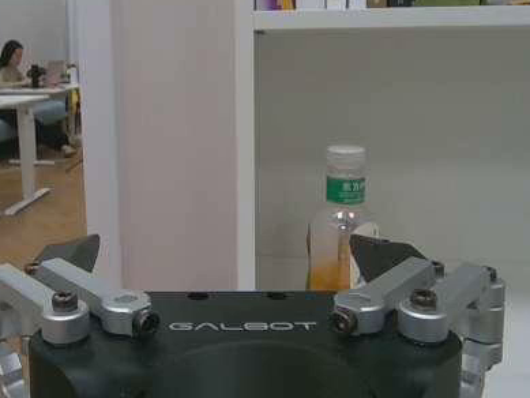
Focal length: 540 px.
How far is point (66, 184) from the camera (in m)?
4.24
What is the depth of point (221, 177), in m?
0.80
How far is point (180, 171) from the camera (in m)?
0.81
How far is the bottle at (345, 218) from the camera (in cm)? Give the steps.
Real size ≈ 5.7 cm
Opposite edges: (314, 218), (369, 218)
Size in the image = 369 - 314 = 55 px
Depth = focal length × real size / size in the image = 540 × 5.7 / 55 = 56.0 cm
